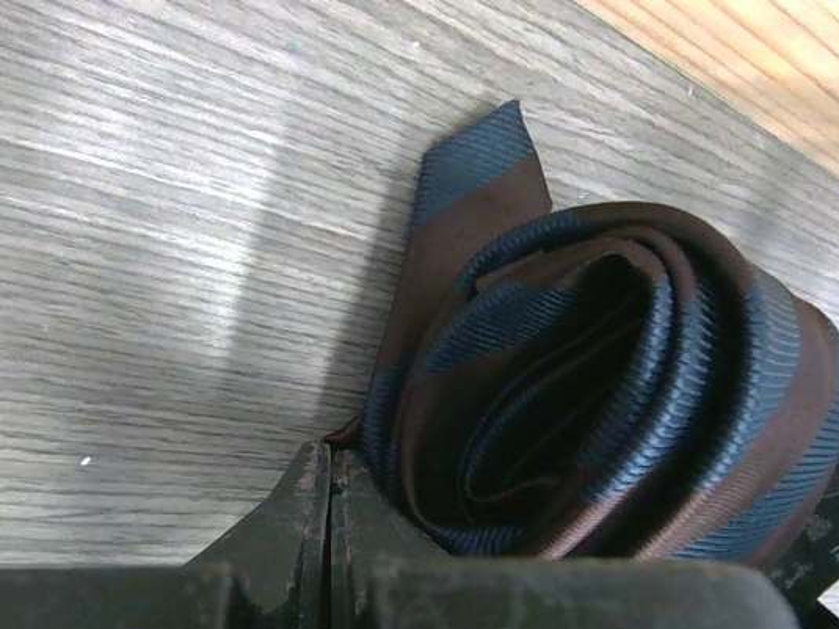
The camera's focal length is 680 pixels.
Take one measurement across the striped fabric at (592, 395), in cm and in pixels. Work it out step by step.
True size ≈ 8.7 cm
Opposite edges: (402, 275), (800, 528)
Size in pixels = √((800 - 402)² + (528 - 275)²) = 472 px
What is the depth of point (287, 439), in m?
0.146
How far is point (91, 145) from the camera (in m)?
0.112
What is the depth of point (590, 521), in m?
0.103
